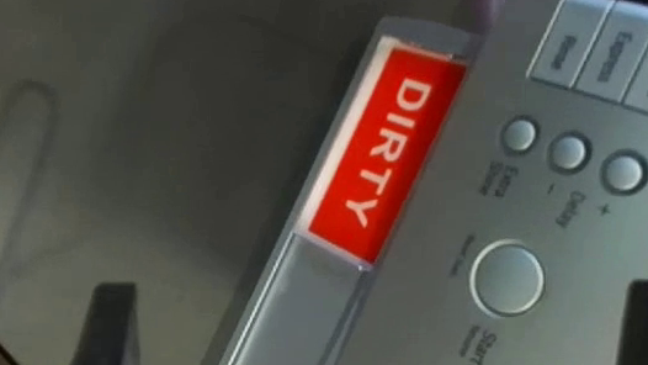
The distance from the camera to the point at <387, 355> is 0.30 m.
The straight-line distance between the point at <387, 355> and the red DIRTY sign @ <386, 154> is 0.07 m.
The point at <582, 4> has a depth from the camera of 0.29 m.
The point at <306, 26> and the point at <250, 290> sit about 0.12 m from each other.
Between the point at <306, 26> and the red DIRTY sign @ <386, 154>, the nearer to the camera turns out to be the red DIRTY sign @ <386, 154>.
